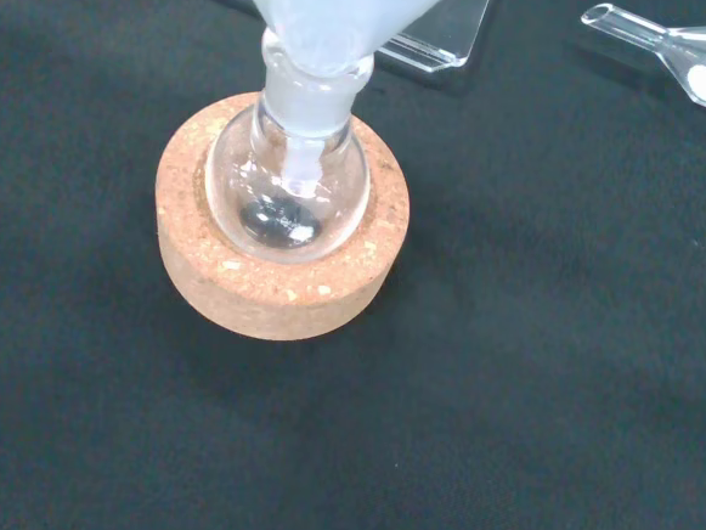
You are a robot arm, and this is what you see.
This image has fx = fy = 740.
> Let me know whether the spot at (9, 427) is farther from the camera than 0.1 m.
yes
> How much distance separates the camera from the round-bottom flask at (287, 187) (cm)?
Close to 21.2 cm.
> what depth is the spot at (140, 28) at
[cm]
That's 28.6 cm.
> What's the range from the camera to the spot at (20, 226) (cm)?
Its depth is about 24.0 cm.
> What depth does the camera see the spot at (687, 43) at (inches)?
That's 12.9 in.
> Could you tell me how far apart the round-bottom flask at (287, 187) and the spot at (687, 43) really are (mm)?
It's about 215 mm.
